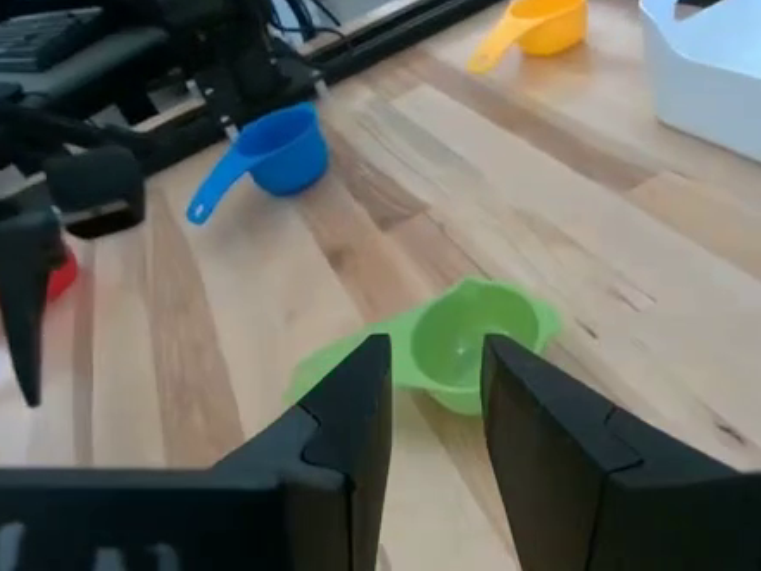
If this photo were flipped top-to-bottom, on which side of centre would the blue handle be: right or left? Answer in JSON. Answer: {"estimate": "left"}
Suppose the picture is shown in a mirror. Does the blue handle then appear on the left? Answer in JSON. Answer: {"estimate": "no"}
